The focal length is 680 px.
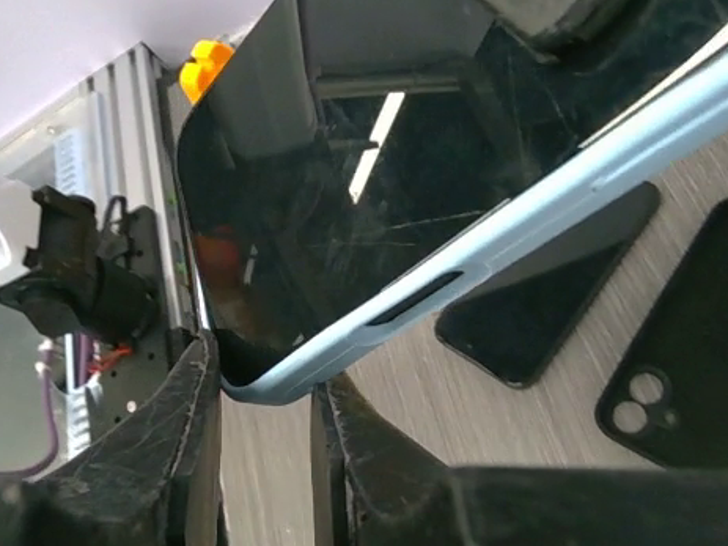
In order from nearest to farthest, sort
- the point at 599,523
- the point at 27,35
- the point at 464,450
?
the point at 599,523, the point at 464,450, the point at 27,35

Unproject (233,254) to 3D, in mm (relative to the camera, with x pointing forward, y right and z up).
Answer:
(134, -26, 4)

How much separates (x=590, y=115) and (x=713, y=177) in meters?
0.372

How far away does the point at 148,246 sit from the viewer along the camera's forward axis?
57.8cm

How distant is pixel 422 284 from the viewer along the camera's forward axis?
0.336 feet

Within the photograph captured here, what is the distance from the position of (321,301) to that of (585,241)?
0.340 m

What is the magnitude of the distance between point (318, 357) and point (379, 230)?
25mm

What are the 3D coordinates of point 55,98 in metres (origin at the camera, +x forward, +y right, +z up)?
(0.731, -0.346, 0.197)

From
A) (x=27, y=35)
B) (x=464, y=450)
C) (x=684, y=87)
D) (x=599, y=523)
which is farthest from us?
(x=27, y=35)

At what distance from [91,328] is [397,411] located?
0.773ft

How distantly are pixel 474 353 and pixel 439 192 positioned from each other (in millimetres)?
336

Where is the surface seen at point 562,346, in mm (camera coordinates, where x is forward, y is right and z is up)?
(413, 114, -44)

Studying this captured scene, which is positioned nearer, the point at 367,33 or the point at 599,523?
the point at 599,523

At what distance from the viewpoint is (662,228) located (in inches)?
16.35

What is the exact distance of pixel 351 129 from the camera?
116mm

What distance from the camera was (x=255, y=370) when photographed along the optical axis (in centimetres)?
12.5

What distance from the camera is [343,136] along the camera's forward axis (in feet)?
0.384

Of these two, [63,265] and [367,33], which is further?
[63,265]

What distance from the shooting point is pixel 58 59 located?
0.692 metres

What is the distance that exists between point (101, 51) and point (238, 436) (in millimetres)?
459

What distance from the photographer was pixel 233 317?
0.131m

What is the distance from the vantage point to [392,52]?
11.2 centimetres

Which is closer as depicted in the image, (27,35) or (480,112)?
(480,112)
